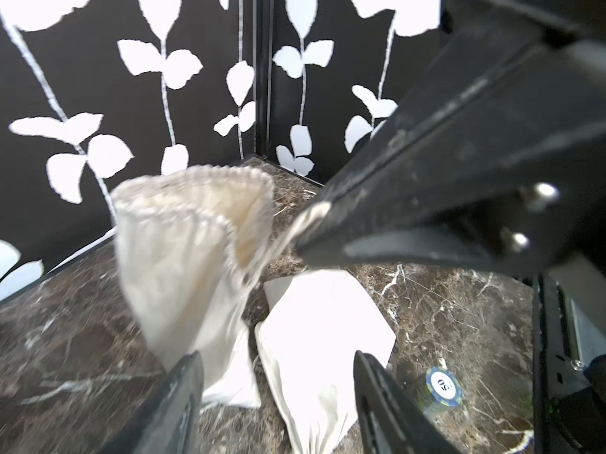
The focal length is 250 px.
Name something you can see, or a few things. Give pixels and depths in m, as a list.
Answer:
- soil bag (186, 251): 0.167 m

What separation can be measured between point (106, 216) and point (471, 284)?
74.8 centimetres

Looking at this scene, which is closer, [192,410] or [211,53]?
[192,410]

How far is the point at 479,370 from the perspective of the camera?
1.361 feet

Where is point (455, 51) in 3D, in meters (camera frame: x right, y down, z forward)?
(0.038, -0.042, 0.068)

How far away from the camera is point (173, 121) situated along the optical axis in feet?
1.765

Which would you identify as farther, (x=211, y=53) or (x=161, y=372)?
(x=211, y=53)

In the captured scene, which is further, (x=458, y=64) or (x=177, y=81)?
(x=177, y=81)

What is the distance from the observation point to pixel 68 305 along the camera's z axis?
38.2 centimetres

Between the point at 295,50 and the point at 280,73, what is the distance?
0.073 meters

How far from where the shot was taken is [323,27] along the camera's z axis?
1.881ft

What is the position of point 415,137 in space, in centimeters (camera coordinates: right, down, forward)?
(2.9, -2.2, 6.9)

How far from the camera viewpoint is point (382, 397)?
0.239ft

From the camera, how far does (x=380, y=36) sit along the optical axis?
1.745ft

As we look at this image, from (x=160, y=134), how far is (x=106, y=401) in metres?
0.461

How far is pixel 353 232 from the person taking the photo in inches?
3.16

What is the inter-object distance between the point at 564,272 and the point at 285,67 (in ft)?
2.376

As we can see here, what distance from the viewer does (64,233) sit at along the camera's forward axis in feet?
1.436
